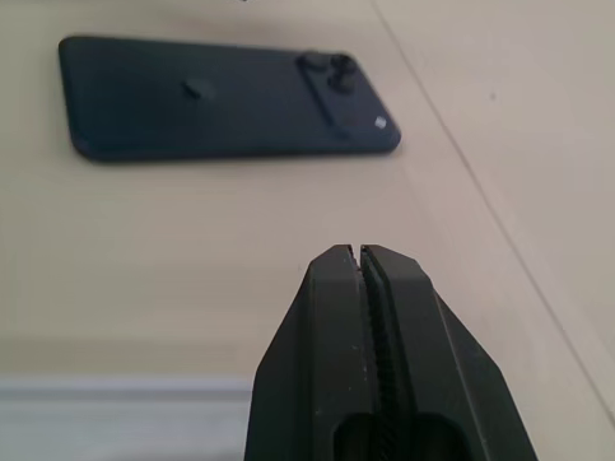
Quick one: depth of the spot at (x=400, y=452)?
Options: 1.3 inches | 2.4 inches | 4.4 inches | 0.7 inches
2.4 inches
Is the camera closer to the spot at (x=387, y=392) than to the spot at (x=390, y=103)?
Options: Yes | No
Yes
I want to know how far the spot at (x=79, y=75) is from the camera.
Options: 9.4 inches | 13.2 inches
9.4 inches
Which one's further back, the spot at (x=266, y=433) or the spot at (x=358, y=157)?
Options: the spot at (x=358, y=157) | the spot at (x=266, y=433)
the spot at (x=358, y=157)
